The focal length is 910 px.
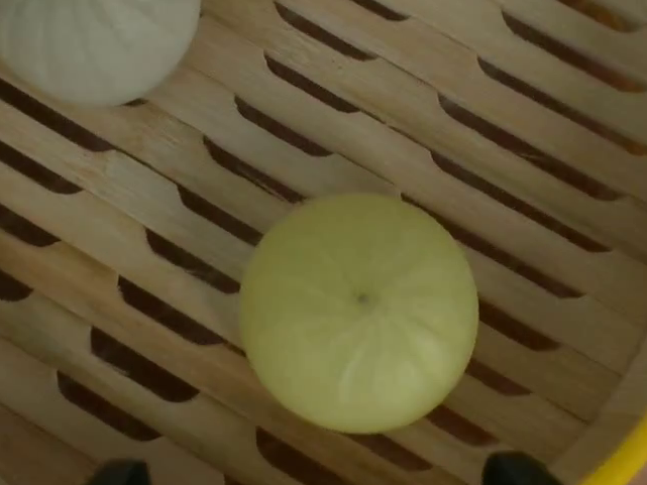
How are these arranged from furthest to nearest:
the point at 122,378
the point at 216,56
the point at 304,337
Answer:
the point at 216,56 > the point at 122,378 > the point at 304,337

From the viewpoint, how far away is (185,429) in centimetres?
22.5

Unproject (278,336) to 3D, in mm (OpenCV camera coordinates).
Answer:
(-10, 21, 203)

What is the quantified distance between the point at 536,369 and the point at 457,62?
0.084 m

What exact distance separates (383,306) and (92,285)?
3.11 inches

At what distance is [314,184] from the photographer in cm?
24.2

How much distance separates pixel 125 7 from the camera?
0.219 m

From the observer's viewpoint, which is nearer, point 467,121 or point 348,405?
point 348,405

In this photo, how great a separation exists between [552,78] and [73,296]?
0.448ft

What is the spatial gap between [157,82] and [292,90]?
1.42 inches

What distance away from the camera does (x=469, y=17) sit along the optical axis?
25.0 centimetres

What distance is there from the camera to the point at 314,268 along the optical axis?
0.665ft

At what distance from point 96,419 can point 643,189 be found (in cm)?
14.7

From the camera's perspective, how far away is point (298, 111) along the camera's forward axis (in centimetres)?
24.8

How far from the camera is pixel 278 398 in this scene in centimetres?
21.0

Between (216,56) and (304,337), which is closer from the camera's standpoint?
(304,337)

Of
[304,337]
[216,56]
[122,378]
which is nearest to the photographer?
[304,337]

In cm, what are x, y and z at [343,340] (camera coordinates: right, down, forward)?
(0.4, 2.2, 20.0)

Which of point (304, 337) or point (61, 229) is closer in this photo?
point (304, 337)

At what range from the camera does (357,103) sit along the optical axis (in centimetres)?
24.8

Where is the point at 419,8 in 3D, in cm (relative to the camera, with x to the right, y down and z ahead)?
(2.6, -6.3, 25.1)

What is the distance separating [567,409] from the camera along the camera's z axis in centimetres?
21.4

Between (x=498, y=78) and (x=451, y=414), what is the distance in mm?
91
